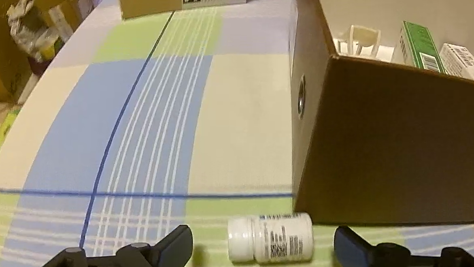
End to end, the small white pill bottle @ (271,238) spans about 4.7 cm.
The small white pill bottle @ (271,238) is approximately 2.8 cm in width.
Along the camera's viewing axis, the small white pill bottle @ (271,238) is 16.0 cm out.
